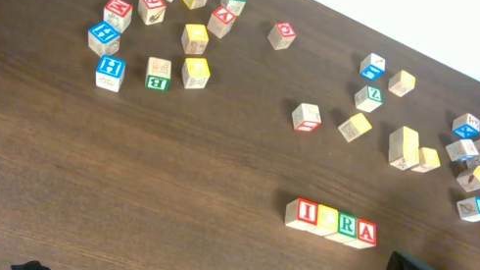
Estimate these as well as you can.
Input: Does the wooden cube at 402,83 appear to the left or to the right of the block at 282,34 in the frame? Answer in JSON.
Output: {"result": "right"}
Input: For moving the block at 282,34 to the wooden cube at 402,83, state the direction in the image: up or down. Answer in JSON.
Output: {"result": "down"}
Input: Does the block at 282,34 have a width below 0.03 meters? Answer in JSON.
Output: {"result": false}
